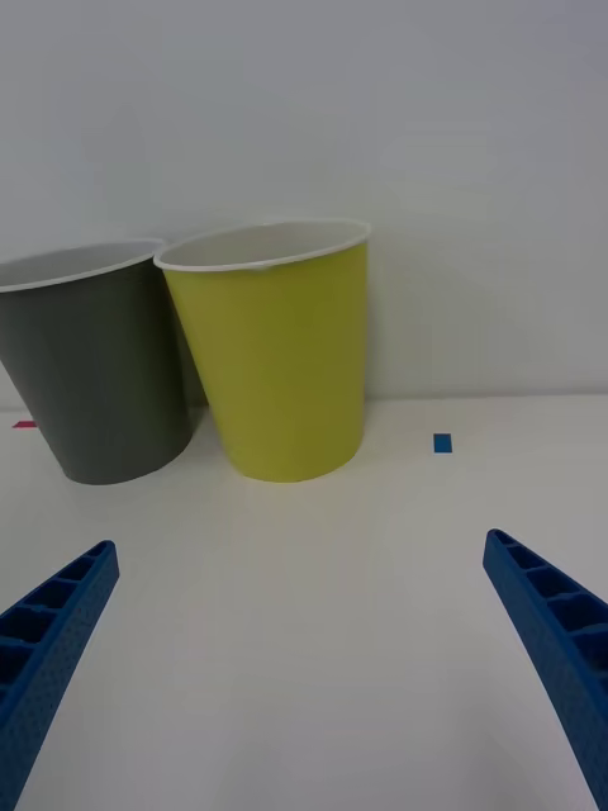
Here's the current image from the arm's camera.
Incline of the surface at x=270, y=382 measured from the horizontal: 84°
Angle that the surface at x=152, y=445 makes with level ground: 86°
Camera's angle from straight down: 62°
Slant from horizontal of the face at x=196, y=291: 82°
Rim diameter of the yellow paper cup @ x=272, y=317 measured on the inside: 8 inches
